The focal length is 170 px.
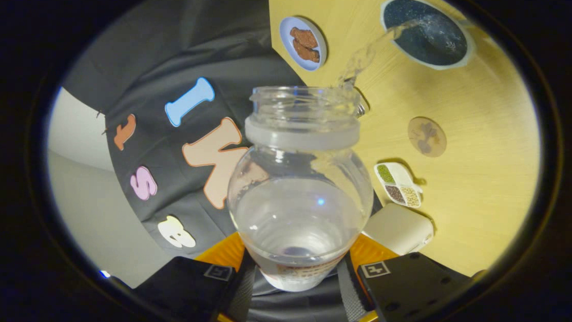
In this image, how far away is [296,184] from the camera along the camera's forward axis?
0.067 meters

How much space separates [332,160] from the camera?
0.220ft

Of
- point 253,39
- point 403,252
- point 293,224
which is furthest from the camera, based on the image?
point 253,39

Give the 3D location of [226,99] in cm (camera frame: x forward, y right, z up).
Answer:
(68.9, -27.5, 32.0)

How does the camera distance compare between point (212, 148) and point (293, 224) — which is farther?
point (212, 148)

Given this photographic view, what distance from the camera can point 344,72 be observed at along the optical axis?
1.116ft

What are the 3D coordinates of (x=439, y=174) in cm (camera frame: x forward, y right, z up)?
(24.0, 31.9, -3.4)

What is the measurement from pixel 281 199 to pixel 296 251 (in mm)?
30

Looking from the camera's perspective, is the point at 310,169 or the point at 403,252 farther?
the point at 403,252

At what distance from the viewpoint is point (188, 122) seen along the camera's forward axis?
2.317 ft

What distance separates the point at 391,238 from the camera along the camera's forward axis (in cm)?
31.1

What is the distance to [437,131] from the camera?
0.198 metres

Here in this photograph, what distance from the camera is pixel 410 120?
256 mm

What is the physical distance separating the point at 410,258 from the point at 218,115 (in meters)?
0.797

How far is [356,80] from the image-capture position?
324mm

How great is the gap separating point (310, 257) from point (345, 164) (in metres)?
0.052

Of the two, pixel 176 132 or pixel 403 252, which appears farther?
pixel 176 132

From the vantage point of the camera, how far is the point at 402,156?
1.118 ft

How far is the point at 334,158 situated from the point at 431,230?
439 millimetres

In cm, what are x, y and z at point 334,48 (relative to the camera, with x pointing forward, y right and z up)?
(29.8, 10.8, 30.4)

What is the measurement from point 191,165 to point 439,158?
0.880 m

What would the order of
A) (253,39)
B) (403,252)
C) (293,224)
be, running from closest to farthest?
(293,224) < (403,252) < (253,39)

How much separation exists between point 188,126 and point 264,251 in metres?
0.824
